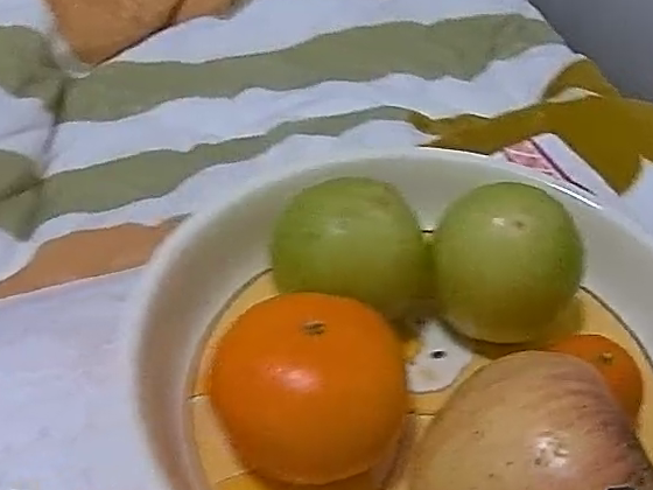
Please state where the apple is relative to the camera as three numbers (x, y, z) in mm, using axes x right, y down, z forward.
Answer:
45, 43, 198
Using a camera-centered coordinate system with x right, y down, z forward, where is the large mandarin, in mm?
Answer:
-3, 23, 237
